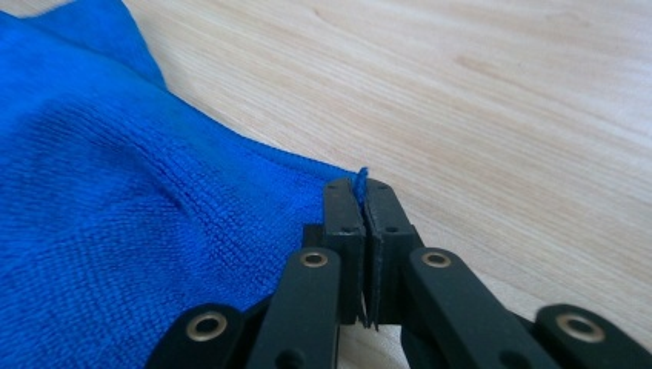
Operator: Which one is deeper in the image, the spot at (146, 179) or the spot at (17, 291)?
Robot: The spot at (146, 179).
